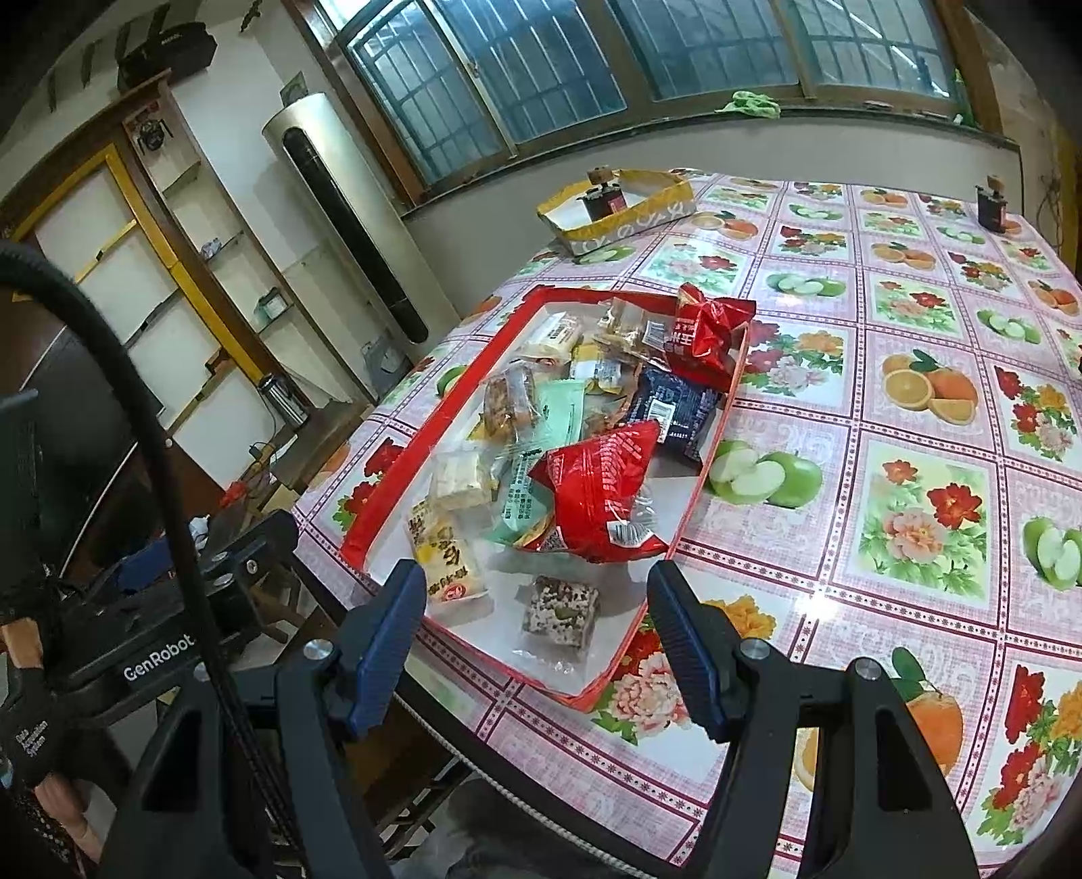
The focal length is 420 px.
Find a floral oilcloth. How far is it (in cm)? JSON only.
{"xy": [851, 358], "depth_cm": 24.7}
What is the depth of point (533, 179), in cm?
142.0
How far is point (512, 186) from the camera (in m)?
1.488
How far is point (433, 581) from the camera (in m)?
0.228
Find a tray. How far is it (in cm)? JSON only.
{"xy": [486, 624], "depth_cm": 21.9}
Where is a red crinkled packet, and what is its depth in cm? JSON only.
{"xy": [595, 477], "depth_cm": 18.1}
